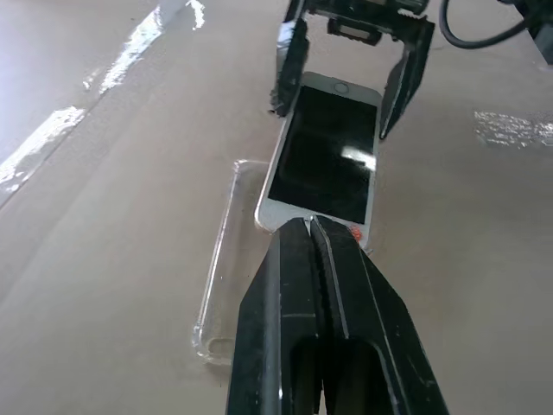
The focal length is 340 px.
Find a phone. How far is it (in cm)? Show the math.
Position in the image: (323, 163)
Edges: (276, 149), (375, 166)
Size in pixels = sqrt((375 - 276)^2 + (166 - 149)^2) = 100 px
Real size: about 5.5 cm
Distance = focal length * real size / size in pixels = 340 * 5.5 / 100 = 18.7 cm
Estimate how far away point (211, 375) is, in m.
0.146
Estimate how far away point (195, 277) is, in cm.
17.5
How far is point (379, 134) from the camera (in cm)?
20.2
